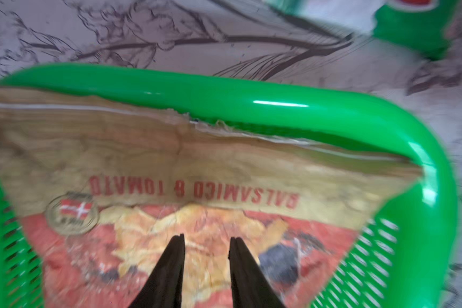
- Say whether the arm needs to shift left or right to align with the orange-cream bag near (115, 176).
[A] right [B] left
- [B]
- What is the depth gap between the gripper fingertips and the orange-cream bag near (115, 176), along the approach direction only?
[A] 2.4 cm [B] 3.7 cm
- [A]
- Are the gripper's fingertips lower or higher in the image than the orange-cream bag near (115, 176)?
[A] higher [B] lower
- [B]
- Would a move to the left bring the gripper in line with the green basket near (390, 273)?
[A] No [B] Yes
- [A]
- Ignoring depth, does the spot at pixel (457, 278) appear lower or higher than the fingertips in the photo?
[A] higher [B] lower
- [B]
